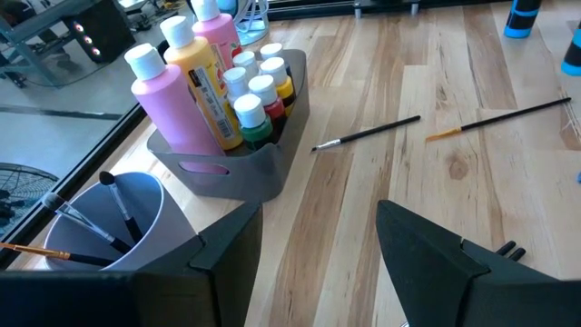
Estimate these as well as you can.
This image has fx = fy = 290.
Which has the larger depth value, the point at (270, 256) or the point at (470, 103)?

The point at (470, 103)

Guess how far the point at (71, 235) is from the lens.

19.0 centimeters

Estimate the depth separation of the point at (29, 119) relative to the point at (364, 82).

214.2 centimeters

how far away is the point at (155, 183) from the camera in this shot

19.7 centimeters

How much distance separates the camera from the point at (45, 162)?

207.6 centimeters

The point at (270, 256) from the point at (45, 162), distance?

250.2 centimeters

